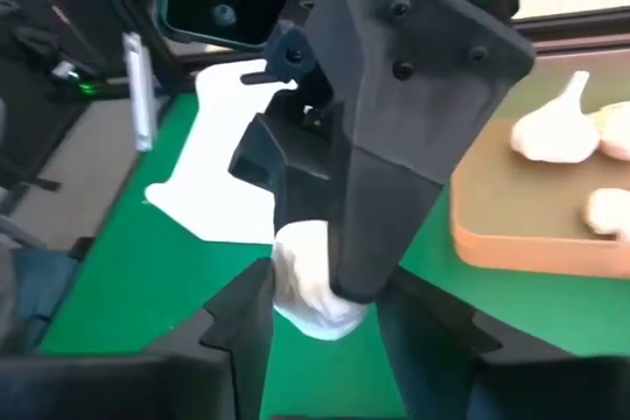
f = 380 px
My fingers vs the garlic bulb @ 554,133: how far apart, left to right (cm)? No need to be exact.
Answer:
right by 22
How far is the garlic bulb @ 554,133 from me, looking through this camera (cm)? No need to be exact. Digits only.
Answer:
32
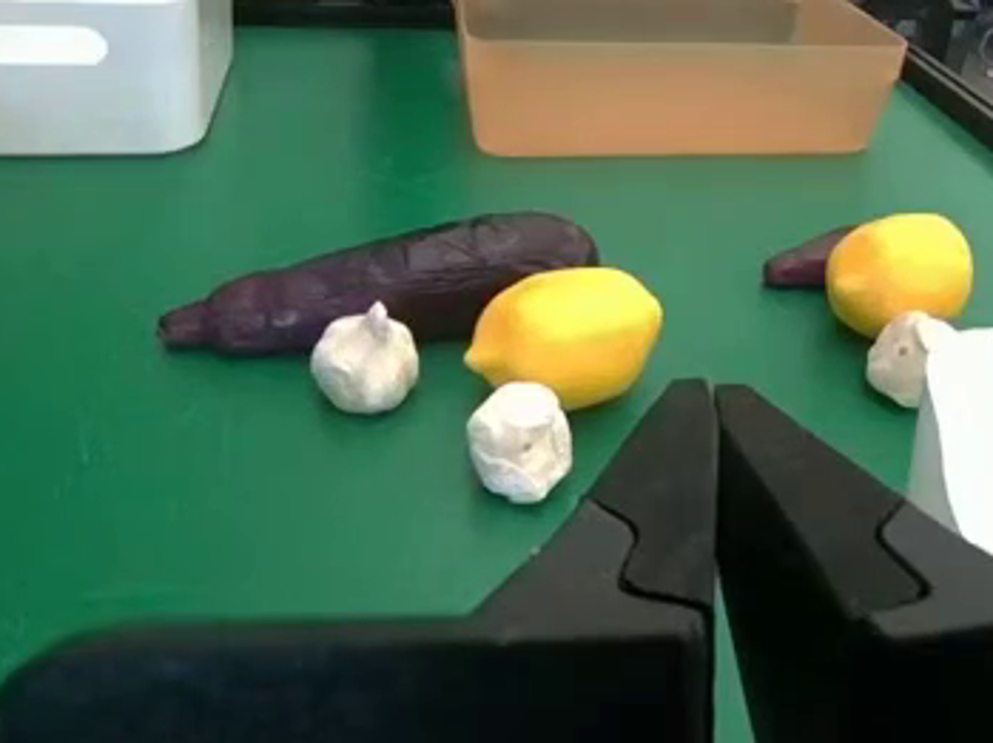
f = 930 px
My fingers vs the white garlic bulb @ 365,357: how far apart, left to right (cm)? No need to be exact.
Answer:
left by 10
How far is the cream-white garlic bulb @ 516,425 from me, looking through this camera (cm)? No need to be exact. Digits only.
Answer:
28
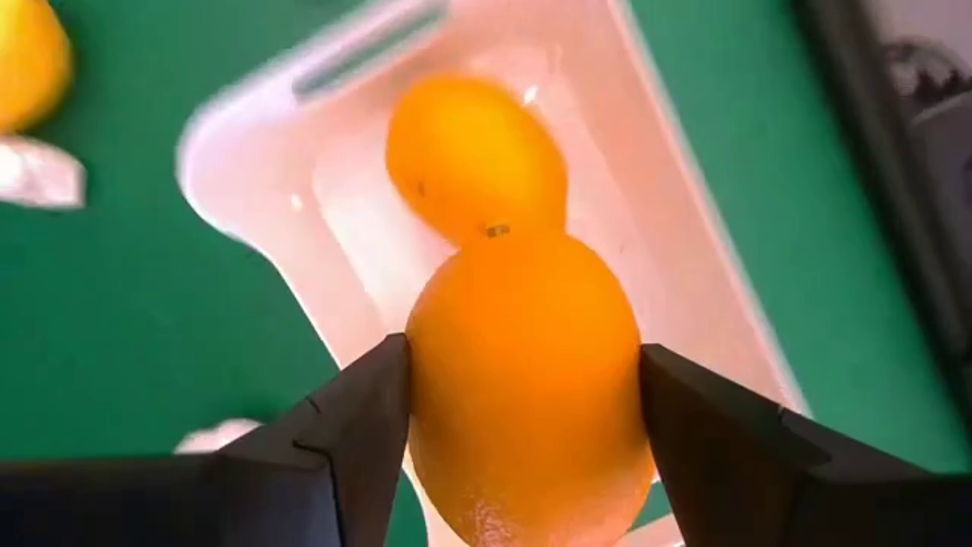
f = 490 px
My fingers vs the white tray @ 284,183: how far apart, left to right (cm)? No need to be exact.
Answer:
left by 10
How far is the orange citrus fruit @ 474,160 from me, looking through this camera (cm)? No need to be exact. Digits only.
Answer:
16
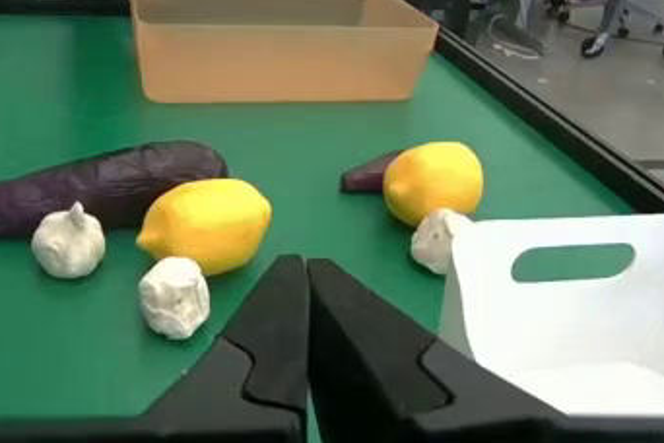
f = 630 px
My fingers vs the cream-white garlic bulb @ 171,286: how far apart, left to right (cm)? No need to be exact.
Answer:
left by 4
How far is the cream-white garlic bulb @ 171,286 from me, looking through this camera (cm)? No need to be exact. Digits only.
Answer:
28
